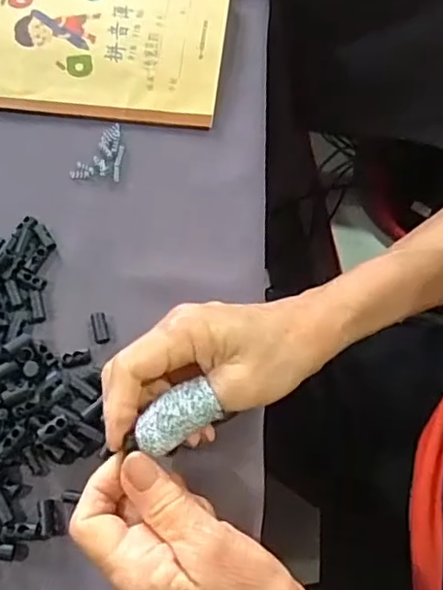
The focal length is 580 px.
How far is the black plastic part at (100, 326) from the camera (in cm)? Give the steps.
Opposite edges: (96, 312), (103, 345)
True span ≈ 2.0 cm
Span in the image = √((103 - 96)² + (345 - 312)²) = 34 px
Distance = focal length · true span / span in the image = 580 · 2.0 / 34 = 34.1 cm
